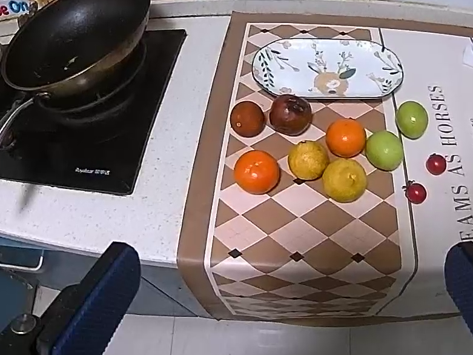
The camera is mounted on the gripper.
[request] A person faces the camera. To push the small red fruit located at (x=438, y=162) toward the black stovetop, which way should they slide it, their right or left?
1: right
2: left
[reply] 1
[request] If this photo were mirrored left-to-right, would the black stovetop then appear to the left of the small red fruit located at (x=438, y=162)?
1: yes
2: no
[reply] 2
